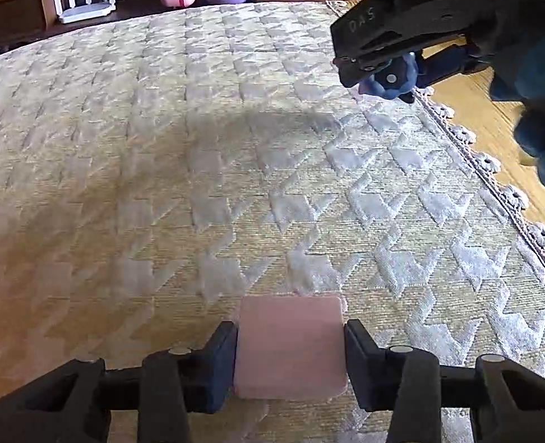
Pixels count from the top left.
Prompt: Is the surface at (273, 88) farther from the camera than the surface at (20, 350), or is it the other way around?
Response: the surface at (273, 88)

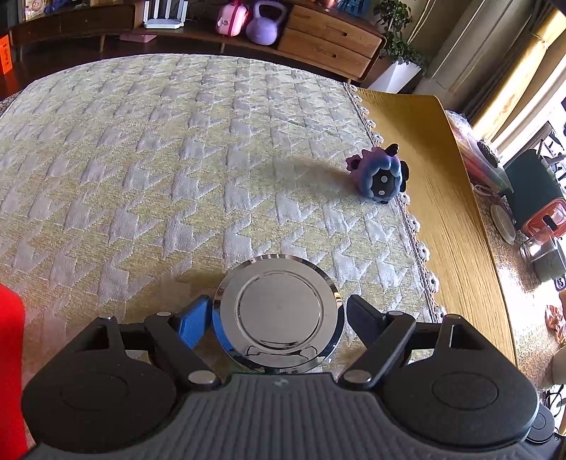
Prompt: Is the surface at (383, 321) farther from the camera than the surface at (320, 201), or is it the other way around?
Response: the surface at (320, 201)

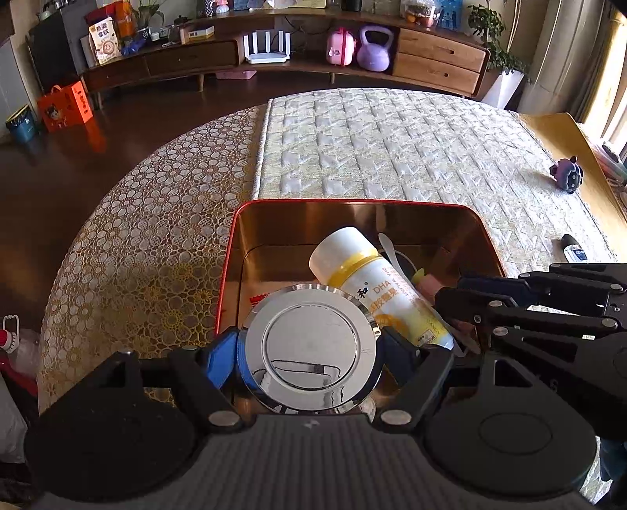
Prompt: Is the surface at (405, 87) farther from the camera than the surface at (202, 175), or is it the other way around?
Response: the surface at (405, 87)

